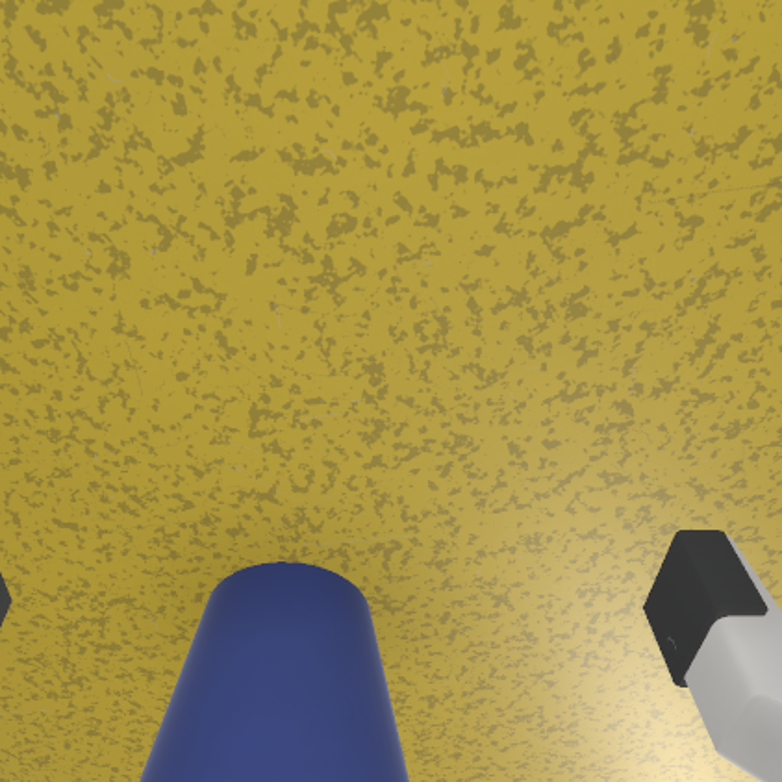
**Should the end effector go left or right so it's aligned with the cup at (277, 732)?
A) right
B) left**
B

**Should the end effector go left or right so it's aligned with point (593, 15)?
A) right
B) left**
A

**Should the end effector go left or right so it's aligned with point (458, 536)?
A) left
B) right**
B

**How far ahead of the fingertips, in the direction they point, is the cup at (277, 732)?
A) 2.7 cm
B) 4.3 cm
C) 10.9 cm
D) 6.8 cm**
A

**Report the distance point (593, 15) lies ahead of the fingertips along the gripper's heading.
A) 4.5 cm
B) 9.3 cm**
B

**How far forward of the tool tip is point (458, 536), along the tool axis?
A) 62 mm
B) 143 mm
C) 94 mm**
C

